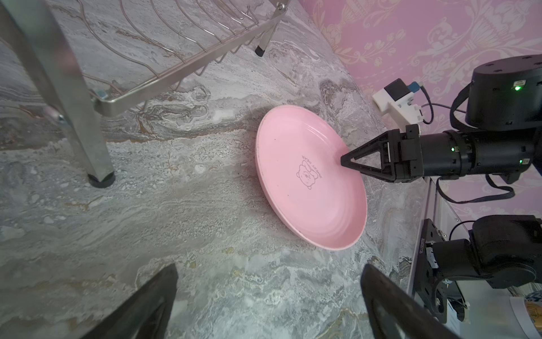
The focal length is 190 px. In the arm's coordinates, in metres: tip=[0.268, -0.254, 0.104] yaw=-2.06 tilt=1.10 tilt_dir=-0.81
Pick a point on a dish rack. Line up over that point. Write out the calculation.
Dish rack: at (63, 80)
Where the gripper would land: (208, 282)
Error right in the picture ~ -0.098 m
Error up in the picture ~ 0.061 m
Picture right, in the arm's axes = (cos(yaw), sin(yaw)) = (cos(-2.06), sin(-2.06)) = (-0.470, -0.883)
Picture up, in the arm's axes = (-sin(yaw), cos(yaw)) = (0.883, -0.470)
Move = error right * picture right + error up * picture up = -0.098 * (-0.470, -0.883) + 0.061 * (0.883, -0.470) = (0.100, 0.058) m
New position = tip + move = (0.268, -0.254) + (0.100, 0.058) = (0.368, -0.196) m
Distance to move = sqrt(0.100**2 + 0.058**2) = 0.116 m
Lined up before the move (within 0.02 m)? 0.116 >= 0.02, so no
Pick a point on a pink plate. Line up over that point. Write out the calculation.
Pink plate: at (315, 191)
Where the gripper would land: (208, 282)
Error right in the picture ~ 0.140 m
Error up in the picture ~ 0.109 m
Picture right, in the arm's axes = (cos(yaw), sin(yaw)) = (cos(-2.06), sin(-2.06)) = (-0.470, -0.883)
Picture up, in the arm's axes = (-sin(yaw), cos(yaw)) = (0.883, -0.470)
Move = error right * picture right + error up * picture up = 0.140 * (-0.470, -0.883) + 0.109 * (0.883, -0.470) = (0.030, -0.175) m
New position = tip + move = (0.268, -0.254) + (0.030, -0.175) = (0.298, -0.429) m
Distance to move = sqrt(0.030**2 + (-0.175)**2) = 0.178 m
Lined up before the move (within 0.02 m)? 0.178 >= 0.02, so no
